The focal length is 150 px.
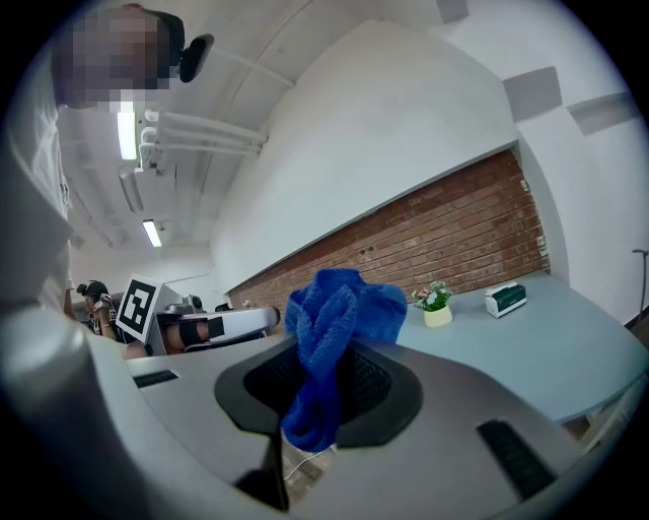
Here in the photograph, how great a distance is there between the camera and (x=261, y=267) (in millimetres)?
1939

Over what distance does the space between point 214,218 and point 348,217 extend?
3.560 metres

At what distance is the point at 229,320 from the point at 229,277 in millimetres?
3632

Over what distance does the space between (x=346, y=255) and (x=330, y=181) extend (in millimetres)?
578

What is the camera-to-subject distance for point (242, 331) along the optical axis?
13.1 cm

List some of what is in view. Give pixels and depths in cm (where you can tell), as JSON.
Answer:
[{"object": "green-and-white box", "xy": [504, 299]}, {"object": "cloth", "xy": [339, 314]}, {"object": "flower pot", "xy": [437, 305], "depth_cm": 55.9}]

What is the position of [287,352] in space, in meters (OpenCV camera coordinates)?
(-0.021, 0.053, 0.077)

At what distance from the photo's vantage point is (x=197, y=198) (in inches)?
91.07

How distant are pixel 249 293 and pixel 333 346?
3112mm

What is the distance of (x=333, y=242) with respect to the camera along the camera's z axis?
127.7 cm

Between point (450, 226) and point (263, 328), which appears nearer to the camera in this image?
point (263, 328)

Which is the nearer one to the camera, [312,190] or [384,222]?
[384,222]

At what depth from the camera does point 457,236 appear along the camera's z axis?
0.699 m

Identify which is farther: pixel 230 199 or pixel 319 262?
pixel 230 199

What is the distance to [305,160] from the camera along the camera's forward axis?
1148 millimetres

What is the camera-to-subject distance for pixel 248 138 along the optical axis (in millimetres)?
1379

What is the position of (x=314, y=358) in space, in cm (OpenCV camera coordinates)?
(-0.6, 5.6, 7.8)

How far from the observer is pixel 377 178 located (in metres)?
0.817
